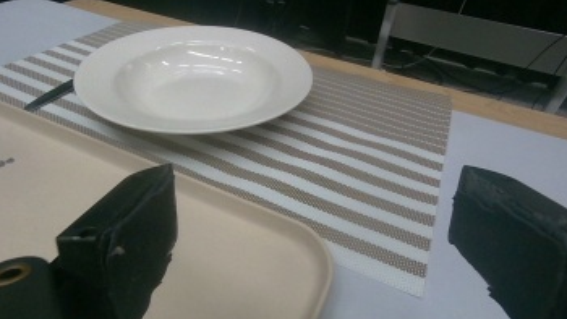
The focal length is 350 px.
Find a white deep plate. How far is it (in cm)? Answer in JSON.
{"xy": [182, 80], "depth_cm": 36.7}
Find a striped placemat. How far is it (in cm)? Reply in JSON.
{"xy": [337, 164], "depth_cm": 29.0}
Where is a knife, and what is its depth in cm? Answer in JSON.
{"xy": [65, 88], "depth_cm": 34.6}
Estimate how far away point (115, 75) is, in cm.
32.7
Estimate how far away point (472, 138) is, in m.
0.333
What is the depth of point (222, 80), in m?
0.372
